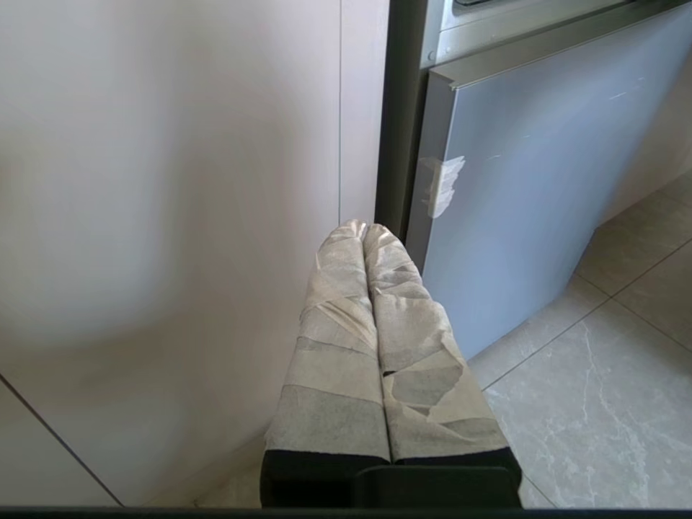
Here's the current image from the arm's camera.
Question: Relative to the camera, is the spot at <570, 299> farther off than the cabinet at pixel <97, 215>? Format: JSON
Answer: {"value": true}

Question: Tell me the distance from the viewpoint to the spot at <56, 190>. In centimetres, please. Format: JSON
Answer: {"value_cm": 40.1}

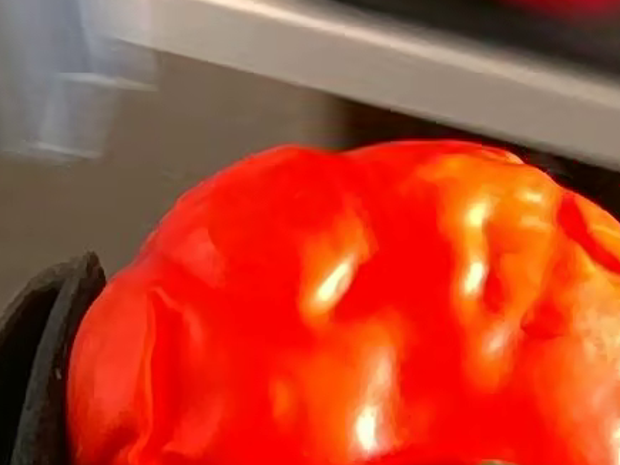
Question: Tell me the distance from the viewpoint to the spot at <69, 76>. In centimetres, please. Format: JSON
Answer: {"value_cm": 40.5}

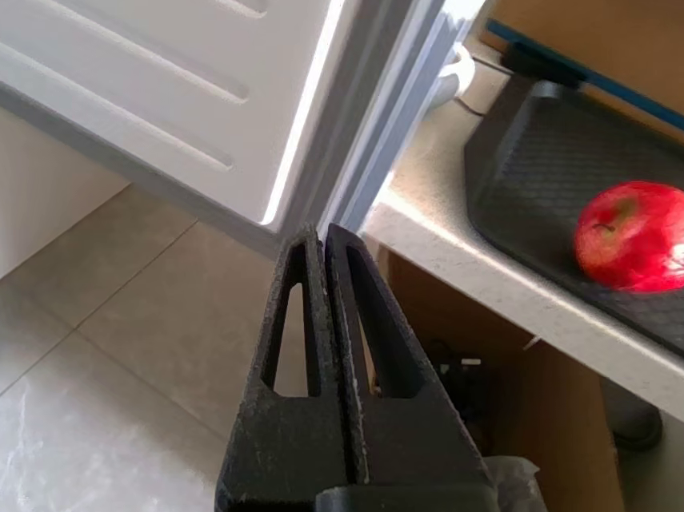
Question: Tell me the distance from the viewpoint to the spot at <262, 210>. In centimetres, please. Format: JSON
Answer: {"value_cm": 34.2}

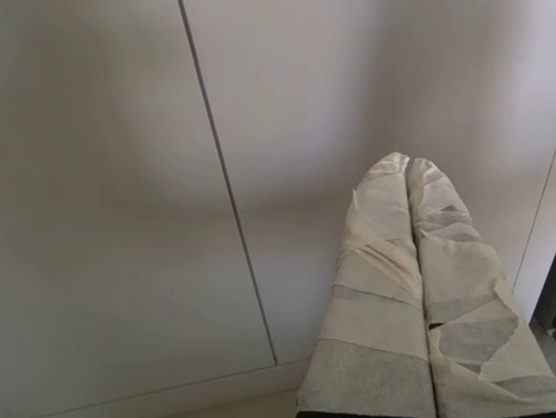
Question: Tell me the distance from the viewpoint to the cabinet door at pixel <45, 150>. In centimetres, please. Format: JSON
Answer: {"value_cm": 56.5}

